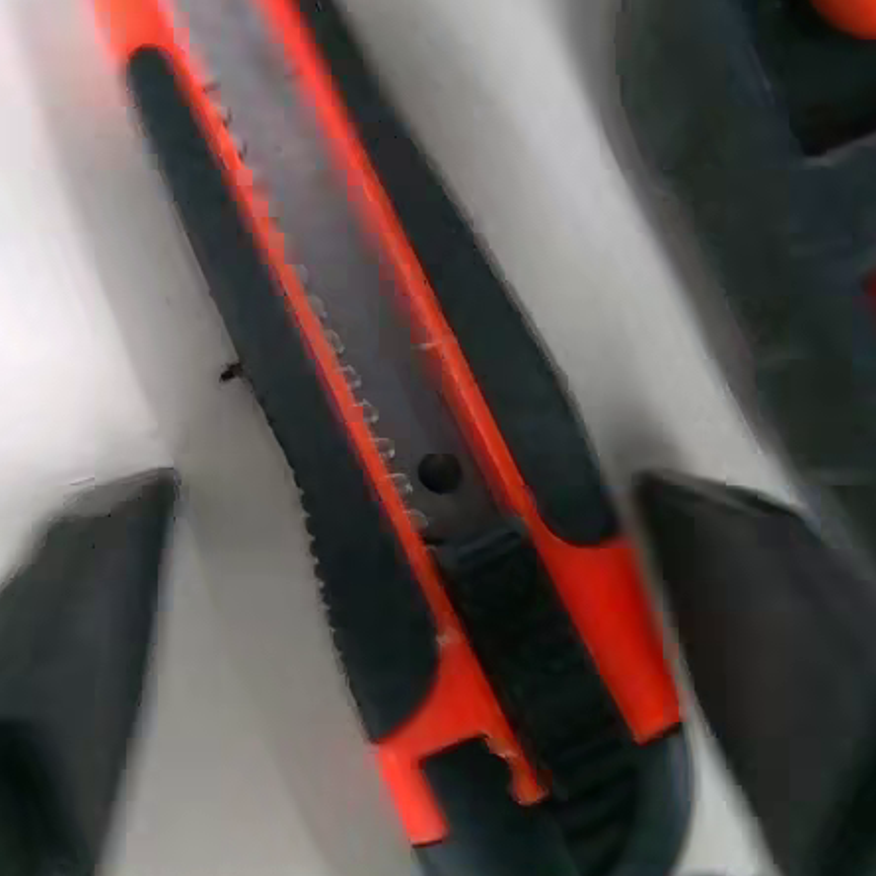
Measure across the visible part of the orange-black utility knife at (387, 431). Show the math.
Physical size: about 3.3 cm
Endpoints: (291, 468), (553, 369)
Size in pixels = sqrt((553 - 291)^2 + (468 - 369)^2) = 280 px
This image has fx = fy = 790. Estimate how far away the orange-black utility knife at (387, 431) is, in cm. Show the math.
Depth = focal length * physical size / size in pixels = 790 * 3.3 / 280 = 9.3 cm
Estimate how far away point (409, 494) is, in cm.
9.2
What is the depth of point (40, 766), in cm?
6.5
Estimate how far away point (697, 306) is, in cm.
10.8
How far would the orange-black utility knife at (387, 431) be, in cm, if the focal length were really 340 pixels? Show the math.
Depth = focal length * physical size / size in pixels = 340 * 3.3 / 280 = 4.0 cm
